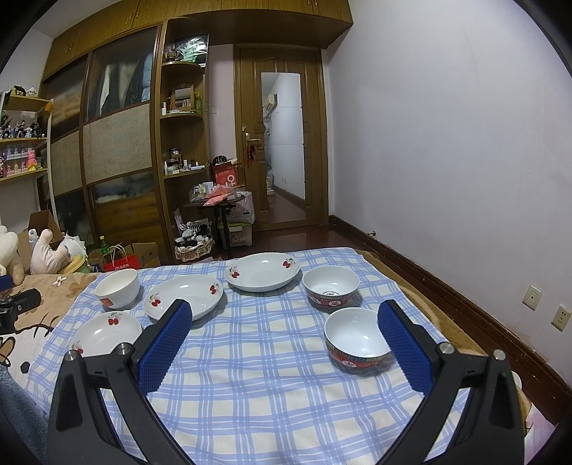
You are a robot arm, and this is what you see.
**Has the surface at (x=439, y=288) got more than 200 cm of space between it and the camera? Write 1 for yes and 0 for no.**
0

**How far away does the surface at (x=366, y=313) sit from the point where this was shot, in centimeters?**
32.9 cm

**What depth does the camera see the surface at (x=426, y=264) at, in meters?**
1.138 m

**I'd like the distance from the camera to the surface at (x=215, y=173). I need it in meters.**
1.817 m

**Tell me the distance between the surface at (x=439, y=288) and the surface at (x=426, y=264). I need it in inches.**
7.2 in

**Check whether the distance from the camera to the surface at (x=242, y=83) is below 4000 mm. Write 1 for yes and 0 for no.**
1

